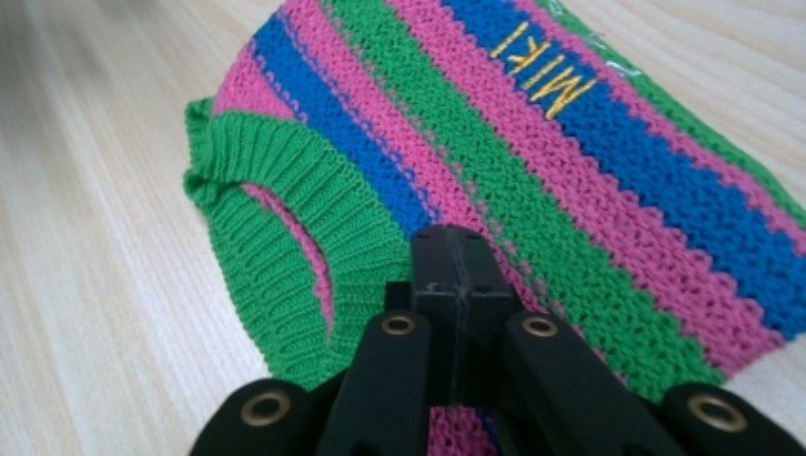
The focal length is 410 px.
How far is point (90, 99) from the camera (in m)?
0.18
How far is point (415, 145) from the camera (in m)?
0.11
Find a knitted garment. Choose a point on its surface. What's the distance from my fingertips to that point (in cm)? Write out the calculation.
Where the fingertips would meet: pixel (435, 251), depth ~ 11.2 cm
Knitted garment: pixel (407, 114), depth ~ 11.4 cm
Ahead = object depth - fingertip depth = 11.4 - 11.2 = 0.2 cm
Right of the fingertips ~ -0.7 cm
Down from the fingertips ~ -3.8 cm
Total distance = sqrt(ahead**2 + right**2 + down**2) = sqrt(0.2**2 + (-0.7)**2 + (-3.8)**2) = 3.9 cm
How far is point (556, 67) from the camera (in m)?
0.11
